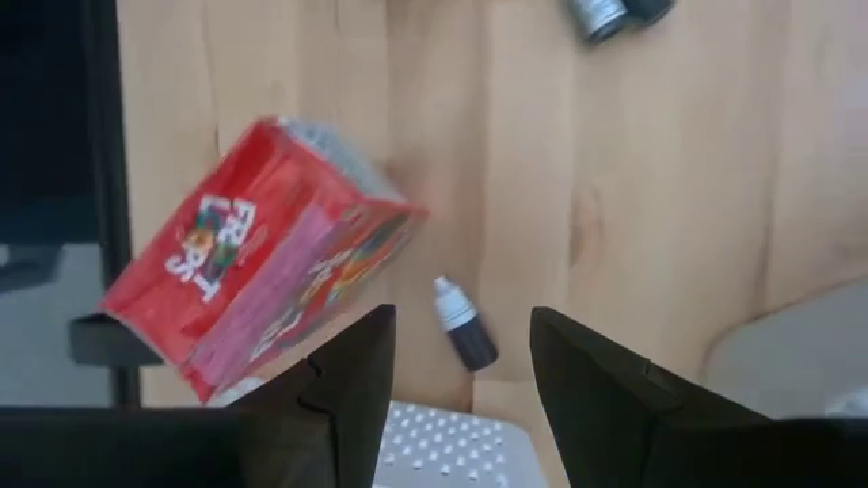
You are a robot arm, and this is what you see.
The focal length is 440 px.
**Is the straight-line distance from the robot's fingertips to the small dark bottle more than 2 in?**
yes

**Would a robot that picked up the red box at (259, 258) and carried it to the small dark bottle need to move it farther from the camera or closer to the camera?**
farther

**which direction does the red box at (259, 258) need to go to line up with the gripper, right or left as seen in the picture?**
right

